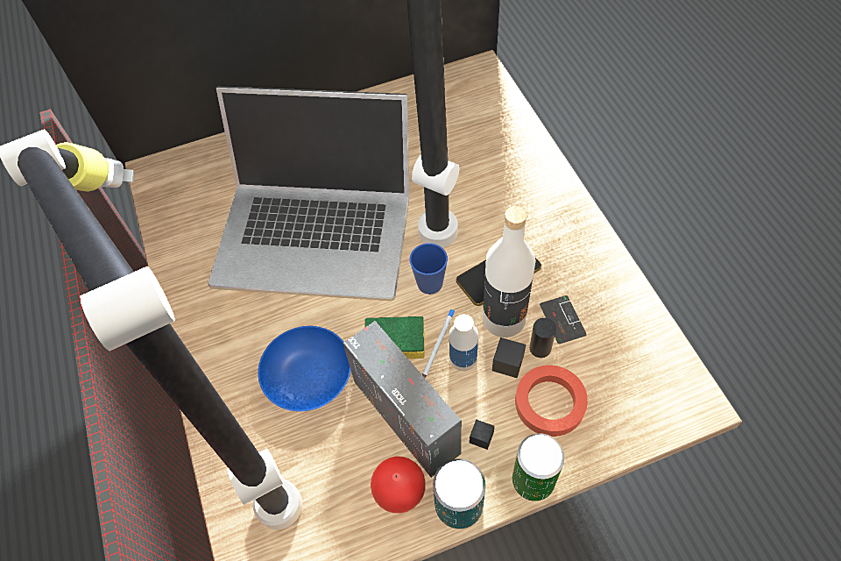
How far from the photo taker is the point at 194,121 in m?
1.485

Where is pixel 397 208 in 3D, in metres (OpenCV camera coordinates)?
(-0.045, -0.140, 1.393)

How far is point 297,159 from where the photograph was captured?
54.32 inches

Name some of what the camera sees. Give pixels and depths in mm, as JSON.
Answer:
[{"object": "cube", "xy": [508, 358], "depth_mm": 1179}, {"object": "bottle", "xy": [508, 278], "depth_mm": 1089}]

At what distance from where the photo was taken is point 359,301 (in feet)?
4.262

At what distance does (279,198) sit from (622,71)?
1773 mm

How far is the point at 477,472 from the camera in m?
1.014

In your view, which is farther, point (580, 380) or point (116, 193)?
point (116, 193)

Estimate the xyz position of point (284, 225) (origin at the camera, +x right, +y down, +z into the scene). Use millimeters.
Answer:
(-262, -105, 1383)

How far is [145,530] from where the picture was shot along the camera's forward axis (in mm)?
1052

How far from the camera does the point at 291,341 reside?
124.0cm

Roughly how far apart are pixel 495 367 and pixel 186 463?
674mm

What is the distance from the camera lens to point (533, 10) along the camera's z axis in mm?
2920

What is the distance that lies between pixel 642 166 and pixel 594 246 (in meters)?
1.247

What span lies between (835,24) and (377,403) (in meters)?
2.637

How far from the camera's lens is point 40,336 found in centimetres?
221.2

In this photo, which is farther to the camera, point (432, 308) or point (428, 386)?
point (432, 308)

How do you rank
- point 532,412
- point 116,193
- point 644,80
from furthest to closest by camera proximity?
point 644,80
point 116,193
point 532,412
